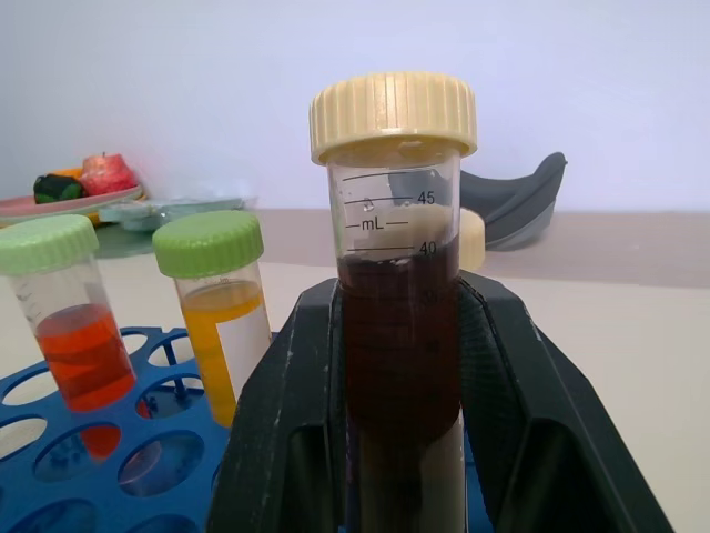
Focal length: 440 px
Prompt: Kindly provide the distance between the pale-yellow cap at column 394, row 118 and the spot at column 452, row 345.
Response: My estimate is 4.4 centimeters.

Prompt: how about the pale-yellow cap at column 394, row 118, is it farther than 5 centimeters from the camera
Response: Yes.

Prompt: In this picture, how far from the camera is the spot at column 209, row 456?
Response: Around 14.7 centimeters.

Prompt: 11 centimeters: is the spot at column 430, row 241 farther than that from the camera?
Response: No.

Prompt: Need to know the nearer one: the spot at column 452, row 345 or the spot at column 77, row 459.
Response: That would be the spot at column 452, row 345.

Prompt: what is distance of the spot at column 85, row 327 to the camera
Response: Maybe 16.7 centimeters.

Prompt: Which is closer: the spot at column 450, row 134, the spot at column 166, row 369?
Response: The spot at column 450, row 134 is the nearer one.

